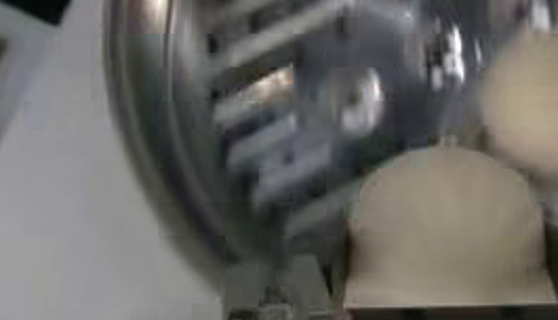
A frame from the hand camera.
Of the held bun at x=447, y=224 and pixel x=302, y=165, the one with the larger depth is pixel x=302, y=165.
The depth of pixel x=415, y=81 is 360 millimetres.
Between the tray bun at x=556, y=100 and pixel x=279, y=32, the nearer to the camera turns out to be the tray bun at x=556, y=100.
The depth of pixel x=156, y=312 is 527 millimetres.
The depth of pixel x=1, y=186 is 547 millimetres.
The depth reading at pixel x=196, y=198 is 352 millimetres.
